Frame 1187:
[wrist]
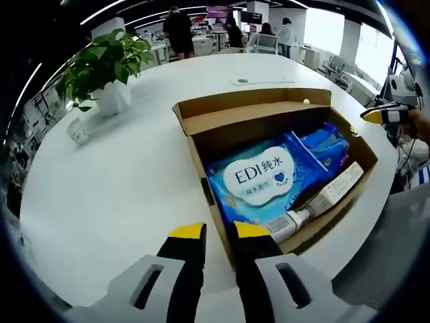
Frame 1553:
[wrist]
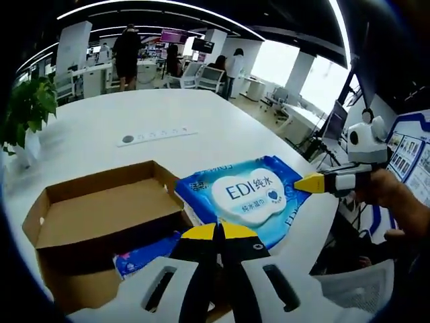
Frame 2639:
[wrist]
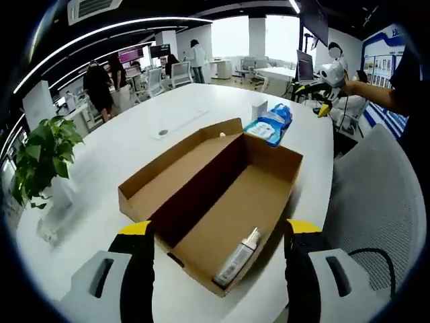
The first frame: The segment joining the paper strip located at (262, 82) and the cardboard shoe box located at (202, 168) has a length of 48 centimeters.
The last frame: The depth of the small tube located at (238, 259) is 18 centimeters.
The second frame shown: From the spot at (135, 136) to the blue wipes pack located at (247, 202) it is 42 centimeters.
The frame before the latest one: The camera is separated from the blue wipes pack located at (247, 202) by 15 centimeters.
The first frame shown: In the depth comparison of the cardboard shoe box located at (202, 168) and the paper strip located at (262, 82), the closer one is the cardboard shoe box.
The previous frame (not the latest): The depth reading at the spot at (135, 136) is 41 centimeters.
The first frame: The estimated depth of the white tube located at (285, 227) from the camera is 15 centimeters.
